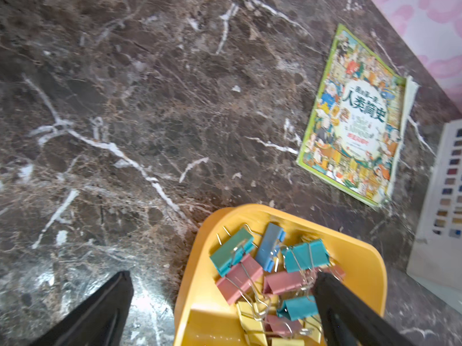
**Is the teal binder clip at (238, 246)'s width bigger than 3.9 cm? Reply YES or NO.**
NO

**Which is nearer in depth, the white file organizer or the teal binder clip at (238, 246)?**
The teal binder clip

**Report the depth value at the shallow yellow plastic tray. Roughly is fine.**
Around 22 cm

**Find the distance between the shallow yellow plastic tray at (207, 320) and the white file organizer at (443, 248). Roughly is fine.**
Around 41 cm

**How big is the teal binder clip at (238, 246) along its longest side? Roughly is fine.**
Around 5 cm

